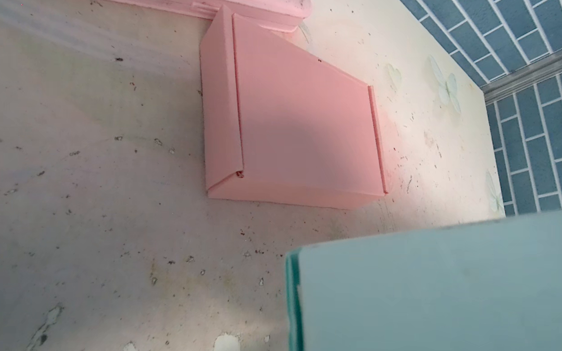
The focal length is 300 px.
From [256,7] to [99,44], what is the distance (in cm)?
11.4

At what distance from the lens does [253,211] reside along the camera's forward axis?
0.23 metres

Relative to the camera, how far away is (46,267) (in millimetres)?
150

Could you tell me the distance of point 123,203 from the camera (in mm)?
177

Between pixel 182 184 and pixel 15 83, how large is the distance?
0.291 ft

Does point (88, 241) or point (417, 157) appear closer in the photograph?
point (88, 241)

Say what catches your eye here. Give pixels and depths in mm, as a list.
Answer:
- pink box [300,118]: 219 mm

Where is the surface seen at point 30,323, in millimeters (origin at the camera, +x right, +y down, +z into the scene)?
(-111, 62, 141)

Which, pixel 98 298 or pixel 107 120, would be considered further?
pixel 107 120

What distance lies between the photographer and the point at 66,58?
183 millimetres

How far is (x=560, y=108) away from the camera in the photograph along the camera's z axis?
2.014ft

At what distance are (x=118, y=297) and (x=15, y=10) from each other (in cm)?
14.7

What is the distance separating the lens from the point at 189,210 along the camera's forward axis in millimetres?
197

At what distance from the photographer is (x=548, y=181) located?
59.7 centimetres

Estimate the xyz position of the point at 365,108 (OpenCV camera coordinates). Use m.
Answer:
(0.079, -0.055, 0.277)

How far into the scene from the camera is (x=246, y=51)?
0.20 metres

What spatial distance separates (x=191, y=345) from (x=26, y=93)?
0.15m

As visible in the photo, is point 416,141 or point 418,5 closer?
point 416,141
